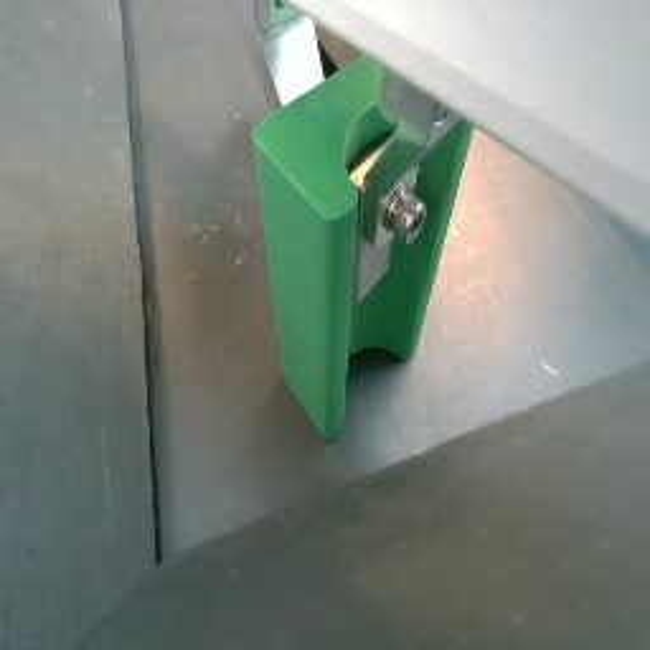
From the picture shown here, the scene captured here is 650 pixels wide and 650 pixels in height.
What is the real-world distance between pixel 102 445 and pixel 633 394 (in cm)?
21.2

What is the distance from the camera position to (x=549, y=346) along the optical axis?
0.195 metres

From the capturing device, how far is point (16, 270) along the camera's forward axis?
6.18 inches

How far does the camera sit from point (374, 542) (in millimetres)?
124

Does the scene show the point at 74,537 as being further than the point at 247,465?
No

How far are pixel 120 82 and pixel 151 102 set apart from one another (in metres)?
0.021

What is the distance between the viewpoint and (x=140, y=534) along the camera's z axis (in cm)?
14.6

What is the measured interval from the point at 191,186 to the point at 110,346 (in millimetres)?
103

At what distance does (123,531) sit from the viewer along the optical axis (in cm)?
14.2

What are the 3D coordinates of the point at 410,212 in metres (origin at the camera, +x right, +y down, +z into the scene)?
(0.028, -0.026, 0.120)

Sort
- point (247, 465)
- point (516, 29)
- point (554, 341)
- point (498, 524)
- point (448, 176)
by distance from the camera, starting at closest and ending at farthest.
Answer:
point (516, 29) → point (498, 524) → point (448, 176) → point (247, 465) → point (554, 341)

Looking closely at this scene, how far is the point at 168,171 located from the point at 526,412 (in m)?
0.227

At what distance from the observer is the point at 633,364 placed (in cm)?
19.0

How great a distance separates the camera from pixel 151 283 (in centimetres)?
21.3

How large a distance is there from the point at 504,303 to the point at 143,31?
12.52 inches

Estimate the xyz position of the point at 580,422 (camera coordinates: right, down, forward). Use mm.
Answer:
(102, 29, 152)

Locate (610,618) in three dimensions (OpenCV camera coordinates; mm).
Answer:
(62, 47, 83)

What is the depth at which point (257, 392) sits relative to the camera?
18.6cm

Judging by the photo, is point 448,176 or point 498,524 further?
point 448,176

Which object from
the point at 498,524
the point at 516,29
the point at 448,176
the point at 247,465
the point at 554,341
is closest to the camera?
the point at 516,29

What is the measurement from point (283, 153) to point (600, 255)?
0.650 ft

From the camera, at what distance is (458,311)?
0.204 meters
